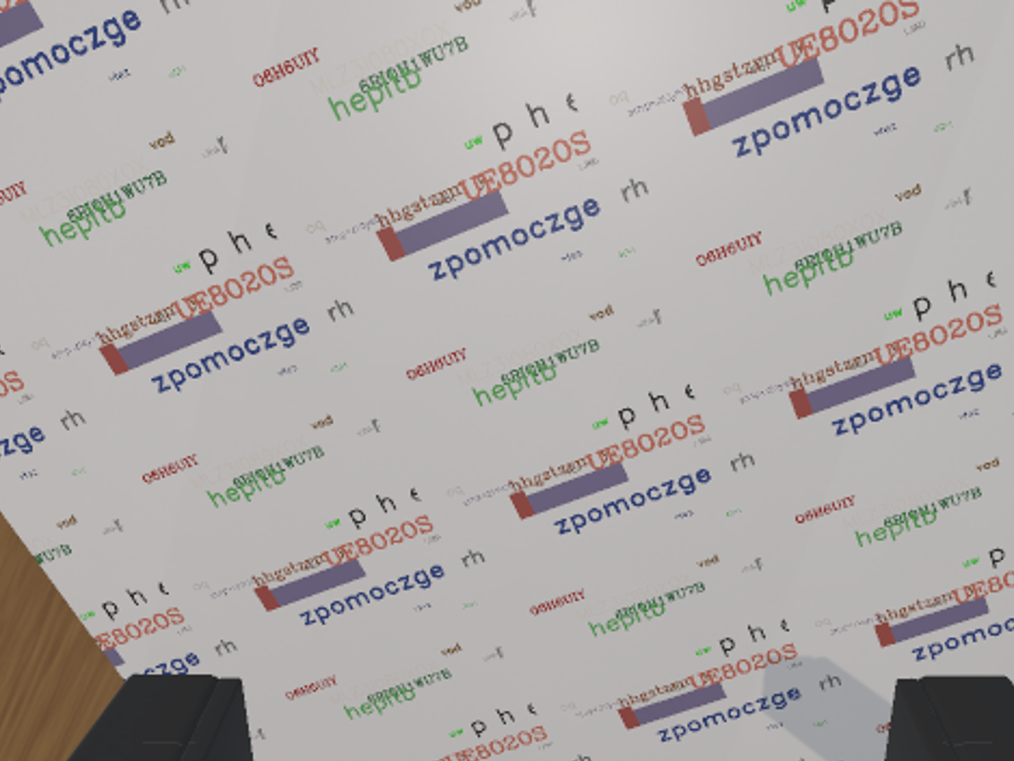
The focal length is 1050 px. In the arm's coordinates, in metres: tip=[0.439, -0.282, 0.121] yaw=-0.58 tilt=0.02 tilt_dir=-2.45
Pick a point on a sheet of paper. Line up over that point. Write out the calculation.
Sheet of paper: at (582, 370)
Spot straight below the gripper: (573, 371)
Offset right in the picture ≈ 0.002 m
Offset up in the picture ≈ 0.001 m
Picture right, in the arm's axes = (cos(yaw), sin(yaw)) = (cos(-0.58), sin(-0.58)) = (0.836, -0.548)
Picture up, in the arm's axes = (-sin(yaw), cos(yaw)) = (0.548, 0.836)
Move = offset right × picture right + offset up × picture up = 0.002 × (0.836, -0.548) + 0.001 × (0.548, 0.836) = (0.002, 0.000) m
Target = tip + move = (0.439, -0.282) + (0.002, 0.000) = (0.441, -0.282) m
Distance to move = √(0.002² + 0.000²) = 0.002 m
Lined up before moving (within 0.02 m)? 0.002 < 0.02, so yes
